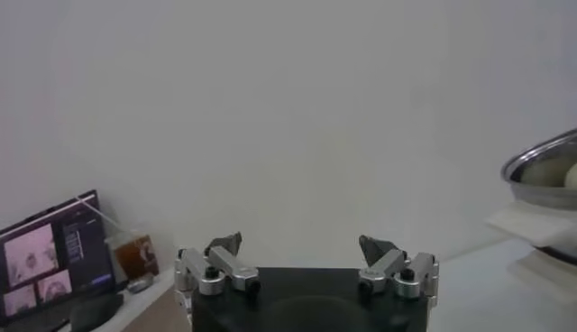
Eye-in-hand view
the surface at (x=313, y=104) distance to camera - 25.9 inches
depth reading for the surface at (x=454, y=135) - 24.4 inches
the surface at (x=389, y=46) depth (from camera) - 24.5 inches
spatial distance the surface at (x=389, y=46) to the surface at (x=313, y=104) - 7.9 inches
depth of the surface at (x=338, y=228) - 26.7 inches
